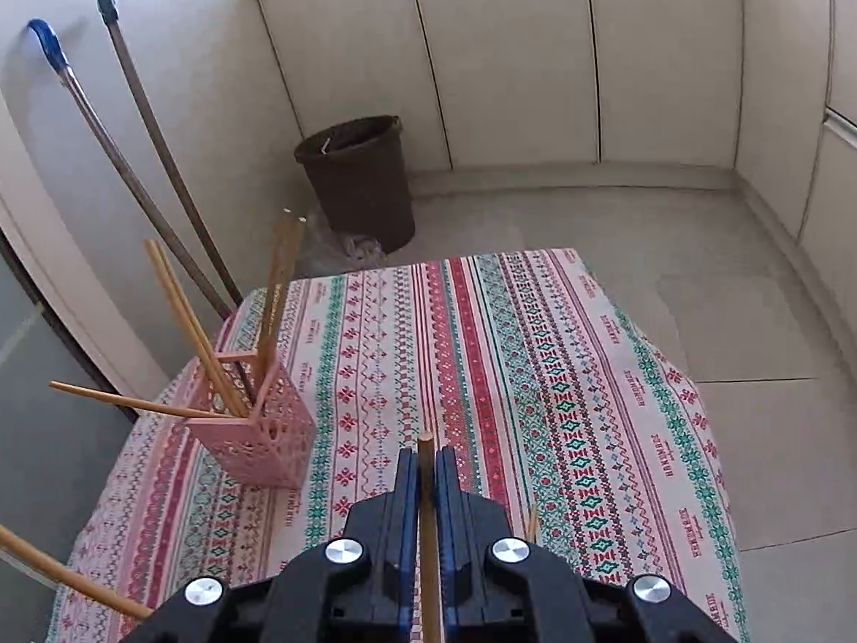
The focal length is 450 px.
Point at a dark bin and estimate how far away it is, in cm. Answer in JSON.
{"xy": [351, 162], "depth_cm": 89.5}
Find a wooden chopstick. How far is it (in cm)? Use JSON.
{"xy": [144, 406], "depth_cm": 28.1}
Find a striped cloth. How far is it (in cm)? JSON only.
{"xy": [562, 413], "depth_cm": 37.1}
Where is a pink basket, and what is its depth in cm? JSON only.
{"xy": [266, 449], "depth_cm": 33.1}
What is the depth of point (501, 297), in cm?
48.5
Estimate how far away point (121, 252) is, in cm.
58.9
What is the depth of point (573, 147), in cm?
105.4
